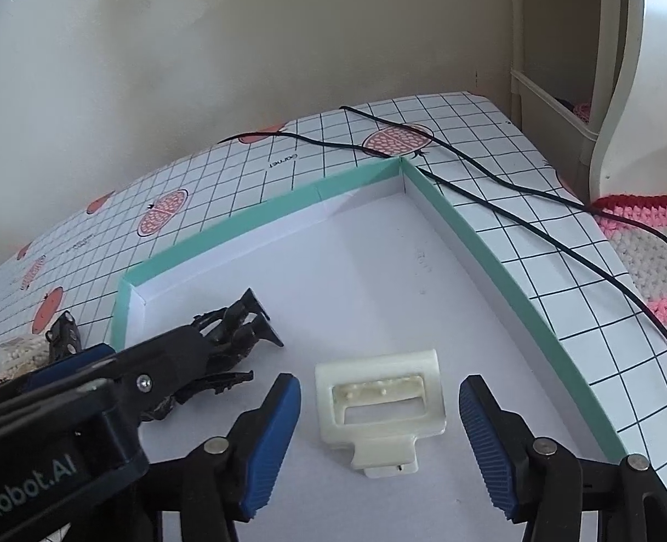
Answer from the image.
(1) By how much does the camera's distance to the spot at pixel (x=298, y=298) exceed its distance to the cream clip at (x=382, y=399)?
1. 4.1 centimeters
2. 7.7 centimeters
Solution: 2
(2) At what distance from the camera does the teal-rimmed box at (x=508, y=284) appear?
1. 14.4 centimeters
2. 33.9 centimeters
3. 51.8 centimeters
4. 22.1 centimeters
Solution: 1
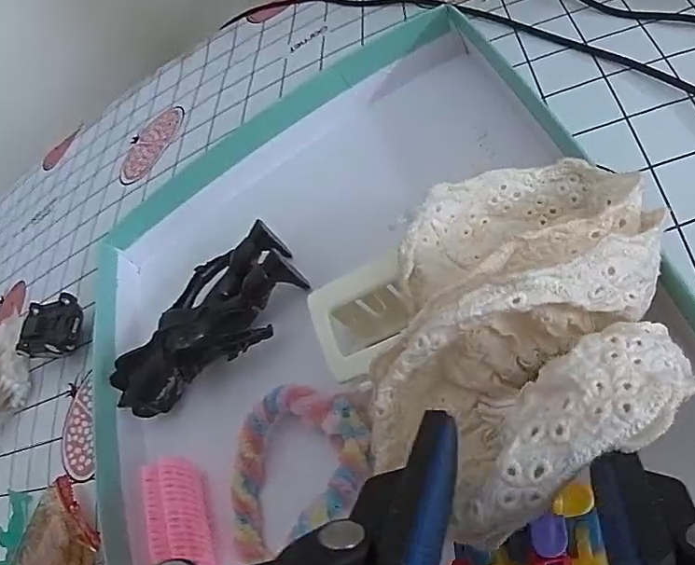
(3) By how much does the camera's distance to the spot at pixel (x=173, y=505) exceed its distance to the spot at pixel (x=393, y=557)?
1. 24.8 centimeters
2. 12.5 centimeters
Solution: 2
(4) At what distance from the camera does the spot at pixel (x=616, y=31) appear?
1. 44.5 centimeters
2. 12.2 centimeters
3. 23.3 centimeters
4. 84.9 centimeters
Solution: 3
